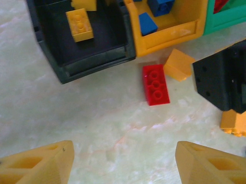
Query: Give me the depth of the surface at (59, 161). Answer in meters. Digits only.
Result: 0.076
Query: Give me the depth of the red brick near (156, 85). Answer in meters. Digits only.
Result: 0.236
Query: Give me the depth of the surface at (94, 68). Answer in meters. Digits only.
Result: 0.221
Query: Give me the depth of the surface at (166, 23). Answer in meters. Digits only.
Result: 0.284
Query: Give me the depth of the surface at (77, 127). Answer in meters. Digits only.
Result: 0.231
